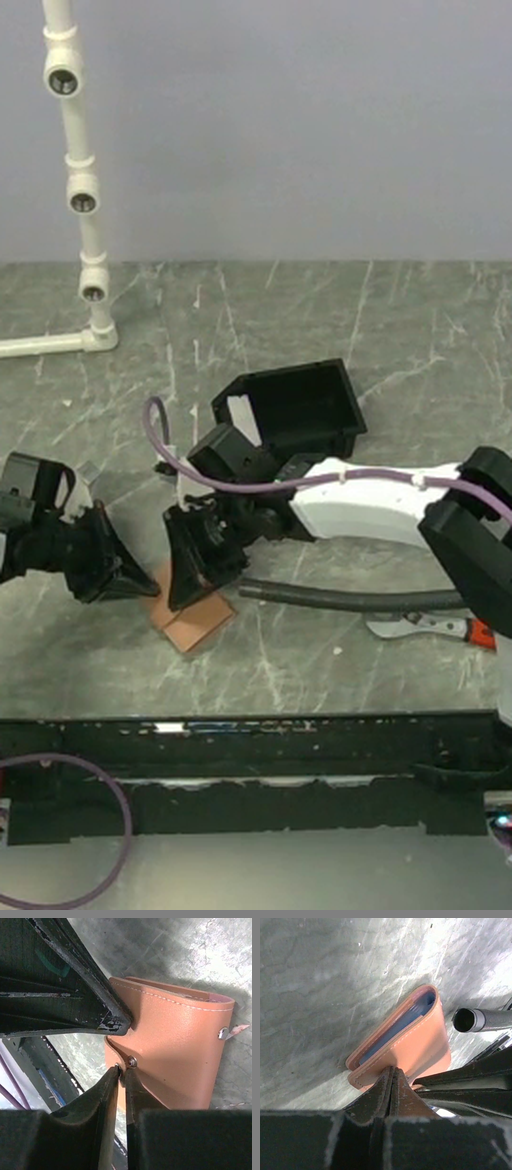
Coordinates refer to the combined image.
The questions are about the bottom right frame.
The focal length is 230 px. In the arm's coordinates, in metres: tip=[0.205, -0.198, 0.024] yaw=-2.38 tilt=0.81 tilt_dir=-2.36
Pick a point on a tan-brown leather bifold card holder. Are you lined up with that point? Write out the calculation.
Tan-brown leather bifold card holder: pixel (420, 1041)
Spot straight below the gripper: (374, 1055)
Gap right in the image ≈ 0.023 m
Gap up in the image ≈ 0.013 m
Image right, in the arm's axes = (cos(yaw), sin(yaw)) = (cos(-2.38), sin(-2.38)) = (-0.724, -0.690)
Image up, in the arm's axes = (-sin(yaw), cos(yaw)) = (0.690, -0.724)
Move = gap right · image right + gap up · image up = 0.023 · (-0.724, -0.690) + 0.013 · (0.690, -0.724) = (-0.008, -0.025) m
Goal = tip + move = (0.205, -0.198) + (-0.008, -0.025) = (0.197, -0.223) m
Length of the move = √((-0.008)² + (-0.025)²) = 0.026 m
Lined up (within 0.02 m)? 0.026 ≥ 0.02, so no
